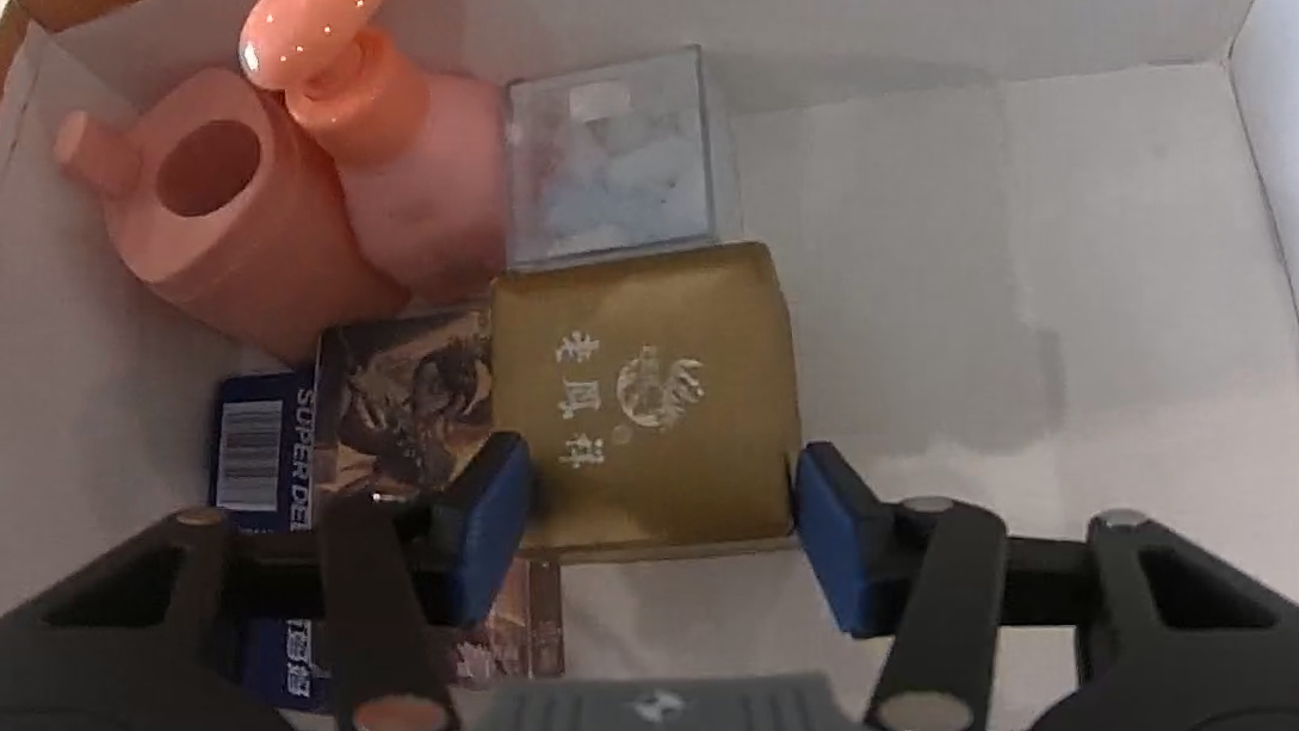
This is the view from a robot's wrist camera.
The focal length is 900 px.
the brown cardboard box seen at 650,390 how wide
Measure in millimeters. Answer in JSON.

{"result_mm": 57}

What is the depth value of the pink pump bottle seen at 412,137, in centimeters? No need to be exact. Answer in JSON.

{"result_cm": 18}

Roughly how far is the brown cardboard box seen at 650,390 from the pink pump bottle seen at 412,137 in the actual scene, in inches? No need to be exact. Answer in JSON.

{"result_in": 3}

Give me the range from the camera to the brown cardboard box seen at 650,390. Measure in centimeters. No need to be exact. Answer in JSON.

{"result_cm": 16}

